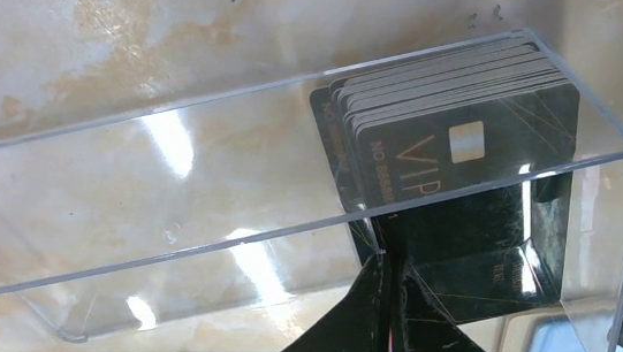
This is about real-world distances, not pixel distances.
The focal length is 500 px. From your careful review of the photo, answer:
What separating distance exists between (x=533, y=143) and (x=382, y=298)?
0.167 feet

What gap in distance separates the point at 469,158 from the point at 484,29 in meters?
0.041

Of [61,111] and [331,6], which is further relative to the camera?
[61,111]

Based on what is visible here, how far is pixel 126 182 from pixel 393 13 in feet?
0.320

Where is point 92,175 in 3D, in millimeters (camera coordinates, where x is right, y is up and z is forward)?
(-66, 0, 166)

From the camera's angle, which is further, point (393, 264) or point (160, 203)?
point (160, 203)

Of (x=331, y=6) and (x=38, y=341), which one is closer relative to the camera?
(x=331, y=6)

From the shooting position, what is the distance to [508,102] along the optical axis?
11.4 centimetres

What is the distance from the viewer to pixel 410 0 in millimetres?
129

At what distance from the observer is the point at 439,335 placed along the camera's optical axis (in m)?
0.084

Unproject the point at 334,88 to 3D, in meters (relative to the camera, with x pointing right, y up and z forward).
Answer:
(0.007, 0.024, 0.140)

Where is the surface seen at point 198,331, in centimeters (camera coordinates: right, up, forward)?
(-4.7, -6.6, 21.5)

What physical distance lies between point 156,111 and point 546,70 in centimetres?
10.7

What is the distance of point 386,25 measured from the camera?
0.133m

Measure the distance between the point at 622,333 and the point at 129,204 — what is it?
15.3 cm

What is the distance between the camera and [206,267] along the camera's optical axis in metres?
0.191

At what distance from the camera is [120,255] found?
0.187 metres

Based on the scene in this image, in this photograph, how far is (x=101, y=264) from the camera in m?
0.190

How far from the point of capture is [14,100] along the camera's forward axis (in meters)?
0.151

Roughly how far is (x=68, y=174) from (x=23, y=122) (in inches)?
0.76

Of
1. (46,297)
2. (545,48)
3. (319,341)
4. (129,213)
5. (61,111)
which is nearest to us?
(319,341)

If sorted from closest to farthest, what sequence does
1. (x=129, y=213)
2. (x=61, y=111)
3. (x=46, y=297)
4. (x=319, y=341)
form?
1. (x=319, y=341)
2. (x=61, y=111)
3. (x=129, y=213)
4. (x=46, y=297)

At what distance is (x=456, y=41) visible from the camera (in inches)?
5.32
